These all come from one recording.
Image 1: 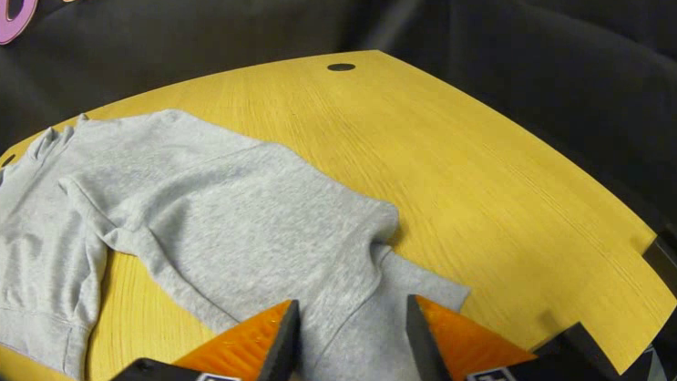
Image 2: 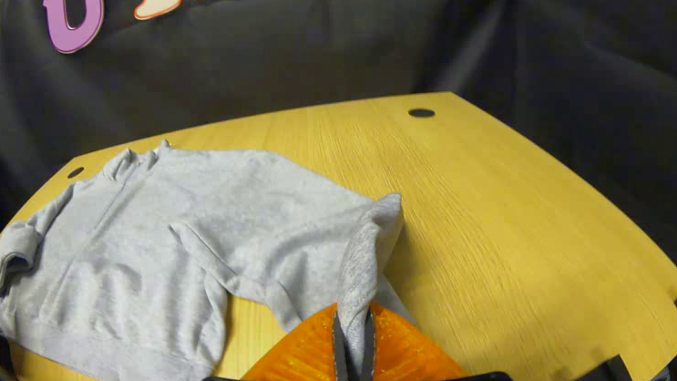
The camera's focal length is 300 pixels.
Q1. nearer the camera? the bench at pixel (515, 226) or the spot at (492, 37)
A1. The bench at pixel (515, 226).

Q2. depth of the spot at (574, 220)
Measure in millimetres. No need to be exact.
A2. 261 mm.

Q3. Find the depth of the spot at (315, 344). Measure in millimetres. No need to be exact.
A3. 99 mm.

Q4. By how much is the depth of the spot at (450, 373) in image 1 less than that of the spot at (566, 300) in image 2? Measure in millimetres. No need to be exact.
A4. 108 mm.

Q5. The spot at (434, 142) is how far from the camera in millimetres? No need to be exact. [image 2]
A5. 467 mm.

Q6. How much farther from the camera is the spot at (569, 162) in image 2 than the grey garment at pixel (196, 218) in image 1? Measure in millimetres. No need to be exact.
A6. 411 mm.

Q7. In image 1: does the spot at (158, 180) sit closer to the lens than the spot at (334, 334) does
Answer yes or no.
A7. No.

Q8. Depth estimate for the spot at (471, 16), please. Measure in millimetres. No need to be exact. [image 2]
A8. 613 mm.

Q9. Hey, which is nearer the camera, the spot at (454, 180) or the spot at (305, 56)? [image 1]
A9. The spot at (454, 180).

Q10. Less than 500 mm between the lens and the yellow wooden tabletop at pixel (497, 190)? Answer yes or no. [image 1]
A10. Yes.

